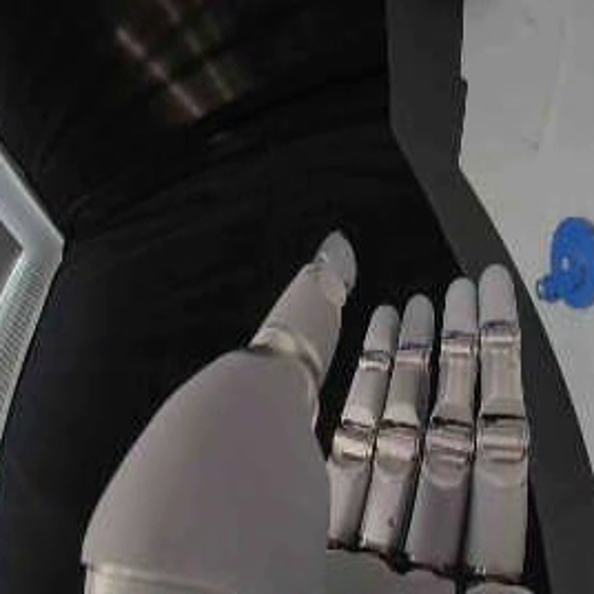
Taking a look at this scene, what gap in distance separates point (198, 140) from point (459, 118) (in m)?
1.347

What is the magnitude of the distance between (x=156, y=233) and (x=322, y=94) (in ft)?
2.939

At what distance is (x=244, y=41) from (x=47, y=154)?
1080mm

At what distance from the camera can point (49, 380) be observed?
1.025 m

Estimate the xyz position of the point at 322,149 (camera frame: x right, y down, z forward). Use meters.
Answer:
(0.104, -0.498, 1.231)

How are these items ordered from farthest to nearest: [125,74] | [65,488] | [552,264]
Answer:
[125,74]
[65,488]
[552,264]

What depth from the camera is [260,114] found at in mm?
1349

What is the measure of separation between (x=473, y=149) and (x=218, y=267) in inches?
35.30

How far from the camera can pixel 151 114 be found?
126.3cm

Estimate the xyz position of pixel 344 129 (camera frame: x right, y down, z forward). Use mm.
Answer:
(205, -596, 1274)

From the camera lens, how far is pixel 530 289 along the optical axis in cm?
24.7

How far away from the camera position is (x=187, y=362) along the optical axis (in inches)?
35.19

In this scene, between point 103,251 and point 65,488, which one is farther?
point 103,251

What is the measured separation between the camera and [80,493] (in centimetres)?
76.1

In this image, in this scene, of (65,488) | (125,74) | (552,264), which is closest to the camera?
(552,264)

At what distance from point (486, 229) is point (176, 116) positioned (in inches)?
55.20

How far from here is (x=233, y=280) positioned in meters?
1.013

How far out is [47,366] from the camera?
106.4cm

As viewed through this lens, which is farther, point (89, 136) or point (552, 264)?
point (89, 136)

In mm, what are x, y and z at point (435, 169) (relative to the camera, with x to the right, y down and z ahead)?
(206, -161, 423)

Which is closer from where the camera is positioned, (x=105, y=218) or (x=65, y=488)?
(x=65, y=488)

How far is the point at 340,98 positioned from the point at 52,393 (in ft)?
5.265

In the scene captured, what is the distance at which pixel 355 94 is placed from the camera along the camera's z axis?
125.8 centimetres
